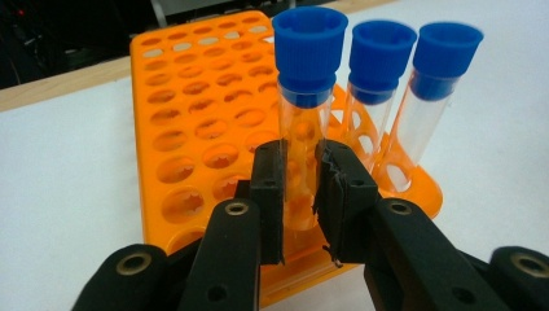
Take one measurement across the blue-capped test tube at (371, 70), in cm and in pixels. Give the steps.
Physical size ≈ 3.7 cm
Opposite edges: (347, 143), (389, 21)
Apparent size = √((389 - 347)² + (143 - 21)²) = 129 px
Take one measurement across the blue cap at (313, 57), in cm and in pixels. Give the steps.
Physical size ≈ 1.3 cm
Opposite edges: (275, 50), (340, 62)
Apparent size = √((340 - 275)² + (62 - 50)²) = 66 px
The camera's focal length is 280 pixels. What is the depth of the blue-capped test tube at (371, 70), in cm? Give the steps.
Distance from the camera = focal length · physical size / apparent size = 280 · 3.7 / 129 = 8.0 cm
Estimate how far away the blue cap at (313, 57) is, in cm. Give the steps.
Distance from the camera = focal length · physical size / apparent size = 280 · 1.3 / 66 = 5.5 cm
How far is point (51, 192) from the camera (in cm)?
19.4
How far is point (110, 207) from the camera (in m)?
0.182
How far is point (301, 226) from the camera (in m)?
0.093
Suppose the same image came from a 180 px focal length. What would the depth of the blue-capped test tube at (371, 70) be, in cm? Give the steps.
Distance from the camera = focal length · physical size / apparent size = 180 · 3.7 / 129 = 5.2 cm
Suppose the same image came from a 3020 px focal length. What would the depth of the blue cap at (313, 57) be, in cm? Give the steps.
Distance from the camera = focal length · physical size / apparent size = 3020 · 1.3 / 66 = 59.5 cm
